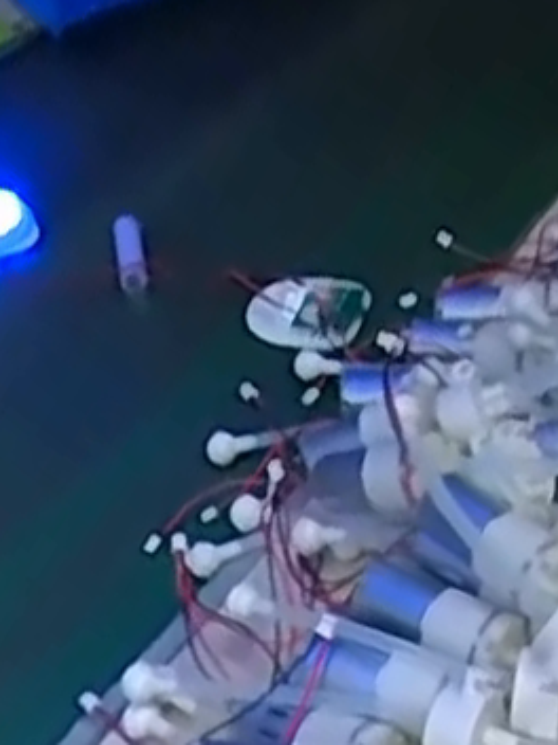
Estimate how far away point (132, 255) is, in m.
0.731
